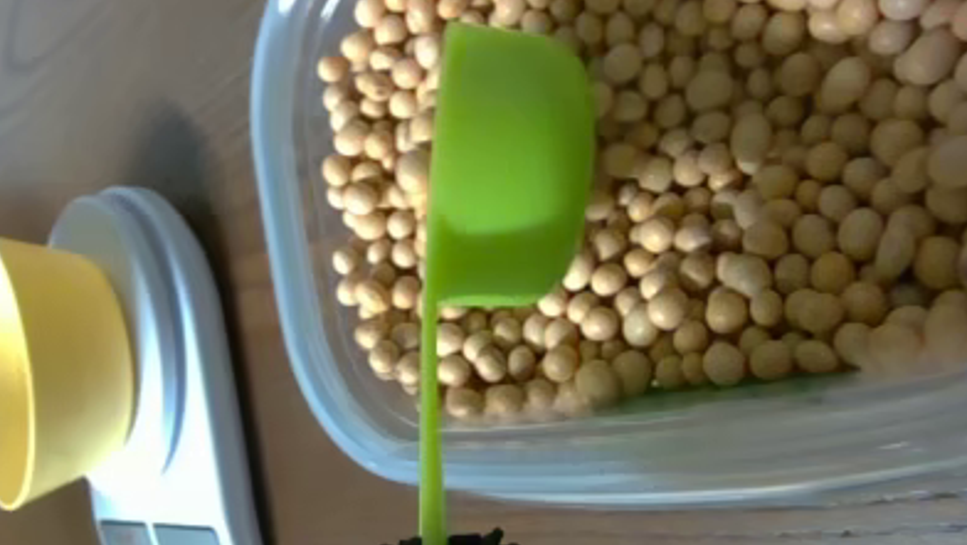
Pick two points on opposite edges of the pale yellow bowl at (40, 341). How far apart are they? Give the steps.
Real span ≈ 10.1 cm
Opposite edges: (31, 244), (55, 490)
Span in pixels = sqrt((55 - 31)^2 + (490 - 244)^2) = 247 px
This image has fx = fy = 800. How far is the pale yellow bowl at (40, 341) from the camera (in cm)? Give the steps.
Depth = focal length * real span / span in pixels = 800 * 10.1 / 247 = 32.7 cm
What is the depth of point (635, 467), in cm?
11.7
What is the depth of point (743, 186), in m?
0.136
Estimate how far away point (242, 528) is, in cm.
33.0
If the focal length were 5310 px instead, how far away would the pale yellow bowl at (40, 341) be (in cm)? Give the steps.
Depth = focal length * real span / span in pixels = 5310 * 10.1 / 247 = 217.1 cm
